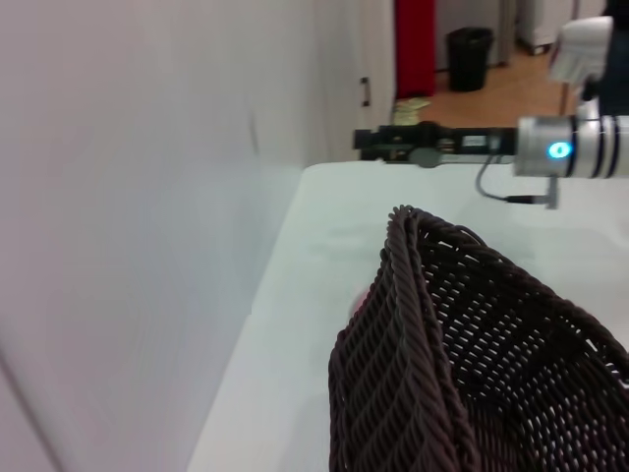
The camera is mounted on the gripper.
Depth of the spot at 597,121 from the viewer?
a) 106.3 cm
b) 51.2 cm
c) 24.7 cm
b
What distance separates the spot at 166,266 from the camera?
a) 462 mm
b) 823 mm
a
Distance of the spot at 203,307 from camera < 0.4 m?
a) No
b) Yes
a
